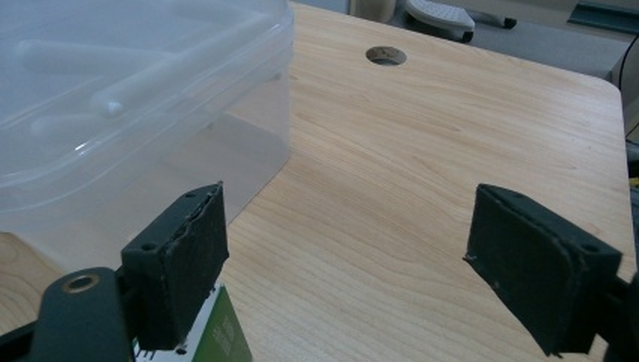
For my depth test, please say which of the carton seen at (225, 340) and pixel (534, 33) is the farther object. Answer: Pixel (534, 33) is further away.
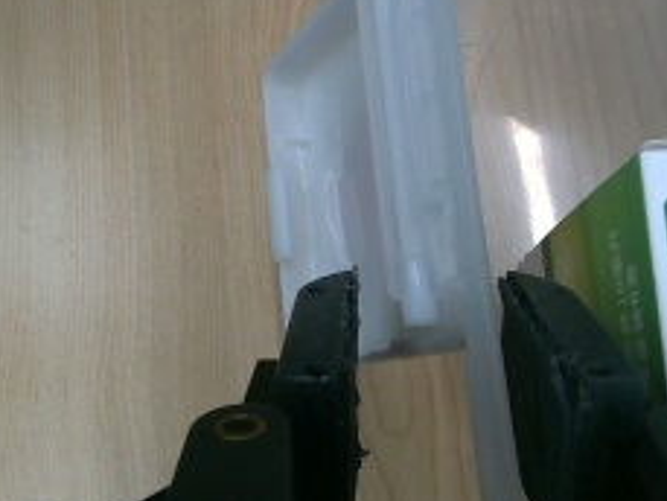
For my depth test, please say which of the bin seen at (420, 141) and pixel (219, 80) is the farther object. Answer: Pixel (219, 80) is further away.
